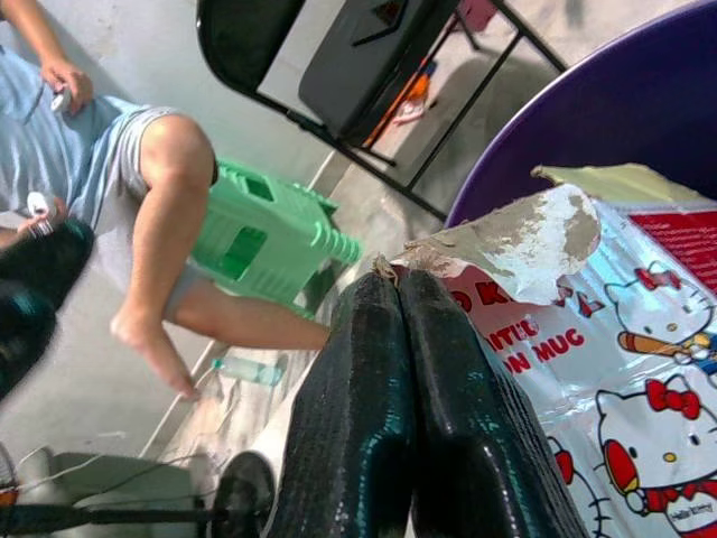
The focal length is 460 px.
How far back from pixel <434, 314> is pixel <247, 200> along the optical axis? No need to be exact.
The front-to-back separation from pixel <434, 314> back to pixel <247, 200> is 103 centimetres.

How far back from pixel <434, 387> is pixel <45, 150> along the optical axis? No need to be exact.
The front-to-back separation from pixel <434, 387> back to pixel <45, 150> is 92 centimetres.

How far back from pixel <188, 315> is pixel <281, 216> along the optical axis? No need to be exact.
The front-to-back separation from pixel <188, 315> back to pixel <281, 216> is 20 centimetres.

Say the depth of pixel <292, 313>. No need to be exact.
The picture puts pixel <292, 313> at a depth of 111 centimetres.

